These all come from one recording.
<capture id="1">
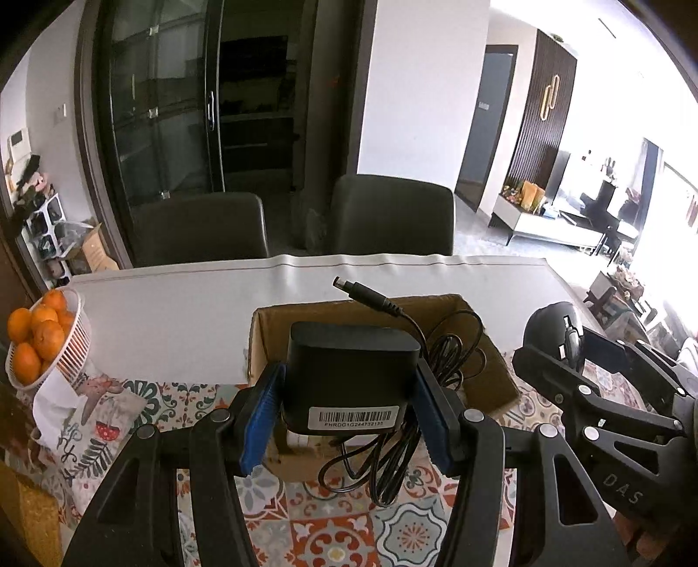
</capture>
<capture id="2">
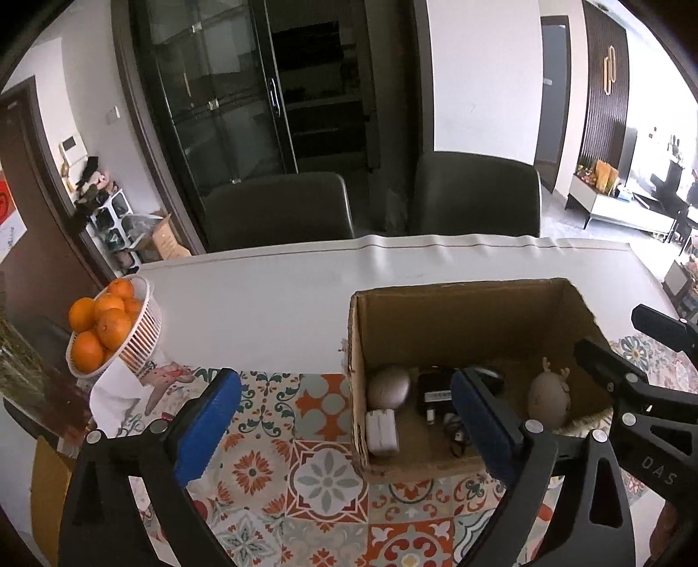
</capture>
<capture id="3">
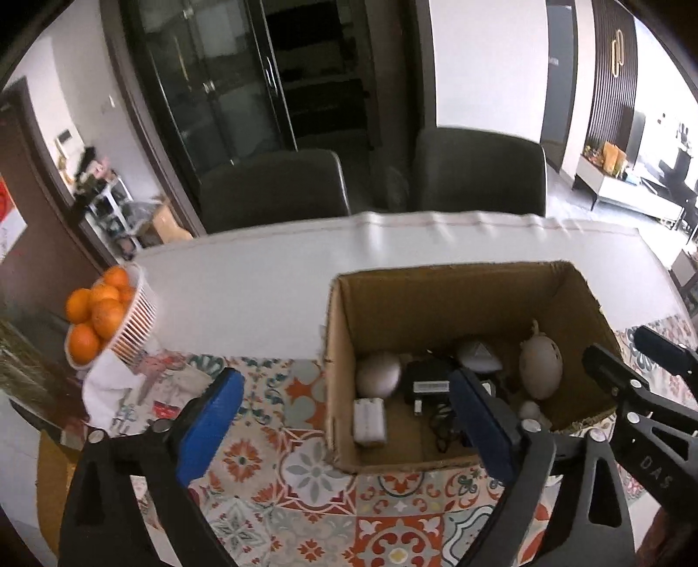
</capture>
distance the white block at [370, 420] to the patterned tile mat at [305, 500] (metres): 0.13
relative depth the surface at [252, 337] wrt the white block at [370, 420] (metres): 0.14
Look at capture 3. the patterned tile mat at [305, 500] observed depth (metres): 0.23
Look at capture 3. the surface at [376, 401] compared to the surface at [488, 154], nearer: surface at [376, 401]
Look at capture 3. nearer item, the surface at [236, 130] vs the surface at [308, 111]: surface at [236, 130]
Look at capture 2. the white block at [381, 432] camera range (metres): 0.24
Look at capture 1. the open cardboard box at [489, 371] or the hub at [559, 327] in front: hub
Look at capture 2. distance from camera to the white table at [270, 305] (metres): 0.45
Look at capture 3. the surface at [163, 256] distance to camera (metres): 0.55
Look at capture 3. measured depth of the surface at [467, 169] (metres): 0.57
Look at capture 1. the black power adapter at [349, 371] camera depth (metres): 0.09
